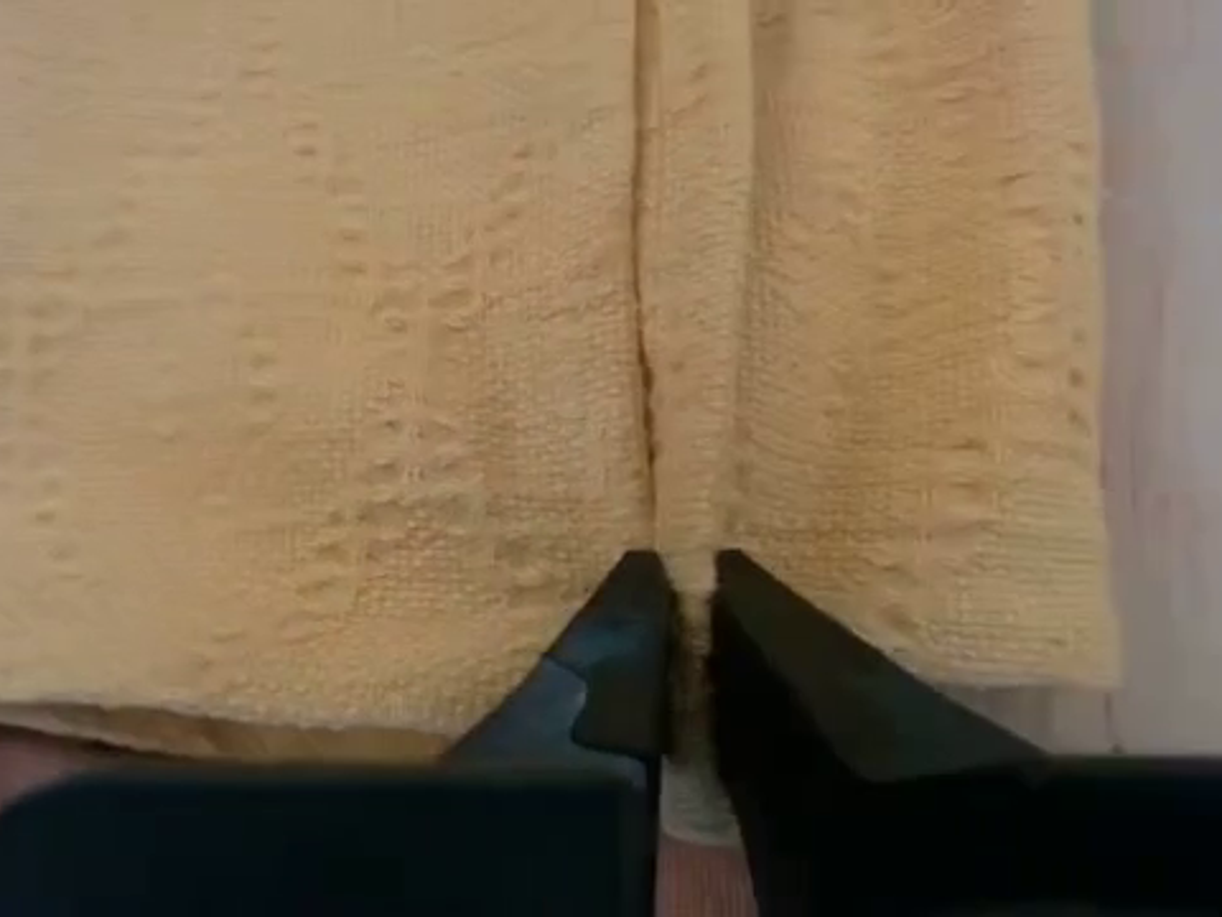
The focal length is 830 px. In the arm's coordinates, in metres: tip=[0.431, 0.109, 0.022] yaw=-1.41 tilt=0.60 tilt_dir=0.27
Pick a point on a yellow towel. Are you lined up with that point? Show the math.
Yellow towel: at (322, 233)
Going straight down, the gripper lands at: (685, 607)
Offset right in the picture ≈ -0.056 m
Offset up in the picture ≈ 0.058 m
Picture right, in the arm's axes = (cos(yaw), sin(yaw)) = (cos(-1.41), sin(-1.41)) = (0.160, -0.987)
Picture up, in the arm's axes = (-sin(yaw), cos(yaw)) = (0.987, 0.160)
Move = offset right × picture right + offset up × picture up = -0.056 × (0.160, -0.987) + 0.058 × (0.987, 0.160) = (0.048, 0.065) m
Target = tip + move = (0.431, 0.109) + (0.048, 0.065) = (0.479, 0.174) m
Length of the move = √(0.048² + 0.065²) = 0.081 m
Lined up (within 0.02 m)? 0.081 ≥ 0.02, so no
